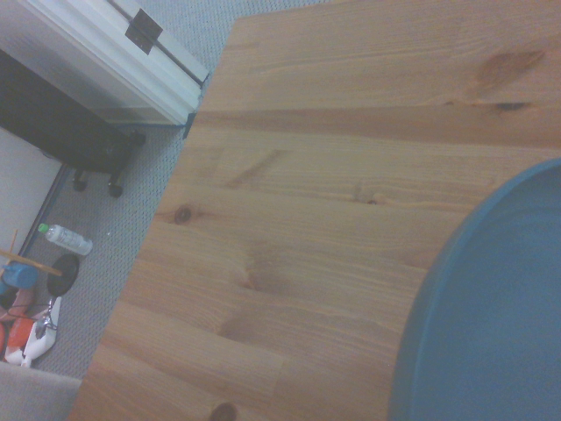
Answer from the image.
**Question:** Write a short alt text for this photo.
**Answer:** A wooden table with a rounded blue object on it, seen from above, with a carpeted floor and assorted items beyond its edge.

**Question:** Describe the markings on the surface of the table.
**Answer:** The table has light brown wood grain with several darker knots and streaks.

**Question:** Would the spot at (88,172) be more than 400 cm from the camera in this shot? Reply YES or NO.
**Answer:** NO

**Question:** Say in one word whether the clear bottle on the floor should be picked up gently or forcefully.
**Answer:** Gently

